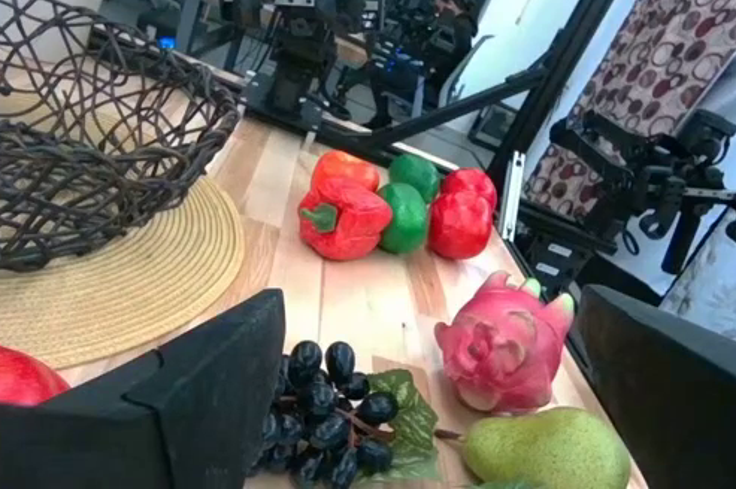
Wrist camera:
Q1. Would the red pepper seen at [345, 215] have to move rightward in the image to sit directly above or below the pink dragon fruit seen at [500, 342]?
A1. yes

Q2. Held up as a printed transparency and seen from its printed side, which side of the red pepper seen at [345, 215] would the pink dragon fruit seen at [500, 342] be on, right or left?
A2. right

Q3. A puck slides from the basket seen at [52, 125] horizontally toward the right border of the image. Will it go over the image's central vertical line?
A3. yes

